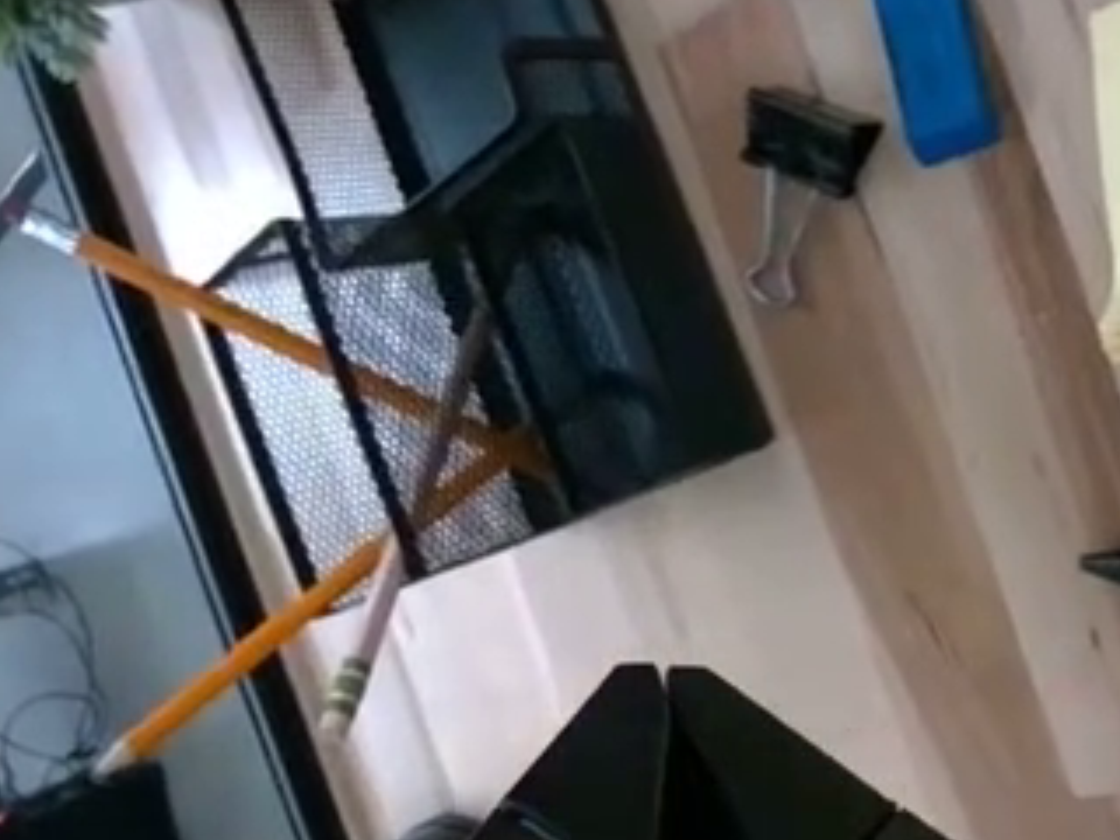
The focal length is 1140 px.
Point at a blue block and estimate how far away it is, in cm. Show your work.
Position in the image: (946, 113)
Endpoints: (889, 57), (978, 36)
Size in pixels = sqrt((978 - 889)^2 + (57 - 36)^2) = 91 px
True size ≈ 2.0 cm
Distance from the camera = focal length * true size / size in pixels = 1140 * 2.0 / 91 = 25.1 cm
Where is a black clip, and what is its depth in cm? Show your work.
Position in the image: (817, 138)
Endpoints: (751, 292), (818, 101)
Size in pixels = sqrt((818 - 751)^2 + (292 - 101)^2) = 202 px
True size ≈ 5.5 cm
Distance from the camera = focal length * true size / size in pixels = 1140 * 5.5 / 202 = 31.0 cm
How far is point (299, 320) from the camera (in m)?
0.317
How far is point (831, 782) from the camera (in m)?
0.078
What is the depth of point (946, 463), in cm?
29.4
